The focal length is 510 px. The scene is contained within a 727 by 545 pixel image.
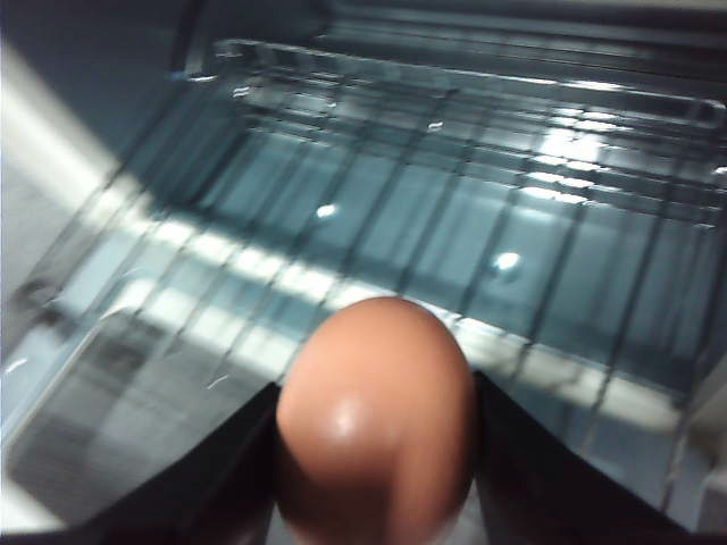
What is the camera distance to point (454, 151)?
11.08 inches

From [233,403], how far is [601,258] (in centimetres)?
18.7

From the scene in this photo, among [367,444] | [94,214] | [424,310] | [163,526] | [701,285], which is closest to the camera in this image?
[163,526]

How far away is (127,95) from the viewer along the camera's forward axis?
0.255 metres

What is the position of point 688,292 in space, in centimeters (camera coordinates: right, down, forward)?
(13.3, 0.9, 21.6)

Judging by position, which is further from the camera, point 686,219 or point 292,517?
point 686,219

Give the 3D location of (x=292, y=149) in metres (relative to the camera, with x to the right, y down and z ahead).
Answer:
(-0.049, -0.075, 0.314)

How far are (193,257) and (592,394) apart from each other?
8.02 inches

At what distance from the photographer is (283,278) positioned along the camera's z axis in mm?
256

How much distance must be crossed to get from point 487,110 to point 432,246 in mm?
91

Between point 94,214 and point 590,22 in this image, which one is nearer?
point 94,214

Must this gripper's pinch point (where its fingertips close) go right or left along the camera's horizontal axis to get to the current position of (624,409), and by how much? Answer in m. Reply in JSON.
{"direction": "right", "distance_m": 0.091}

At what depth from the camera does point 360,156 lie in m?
0.297

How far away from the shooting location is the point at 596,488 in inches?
2.94

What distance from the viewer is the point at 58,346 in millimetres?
298

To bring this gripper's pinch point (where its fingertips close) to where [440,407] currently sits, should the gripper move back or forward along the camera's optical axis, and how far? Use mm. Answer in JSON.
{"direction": "back", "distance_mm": 27}

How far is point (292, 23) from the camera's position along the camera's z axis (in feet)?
1.110

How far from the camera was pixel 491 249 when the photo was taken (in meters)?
0.246

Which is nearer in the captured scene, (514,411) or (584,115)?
(514,411)

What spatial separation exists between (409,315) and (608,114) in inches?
8.30

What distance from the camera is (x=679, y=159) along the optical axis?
0.246 m

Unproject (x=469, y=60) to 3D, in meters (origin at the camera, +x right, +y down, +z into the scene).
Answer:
(0.062, -0.135, 0.328)

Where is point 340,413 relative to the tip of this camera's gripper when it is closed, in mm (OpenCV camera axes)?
(-7, -4, -30)

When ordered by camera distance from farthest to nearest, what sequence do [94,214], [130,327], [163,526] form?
[130,327] → [94,214] → [163,526]

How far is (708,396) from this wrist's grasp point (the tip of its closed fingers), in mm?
119

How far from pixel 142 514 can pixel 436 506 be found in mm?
49

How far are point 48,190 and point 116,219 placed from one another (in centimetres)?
3.7
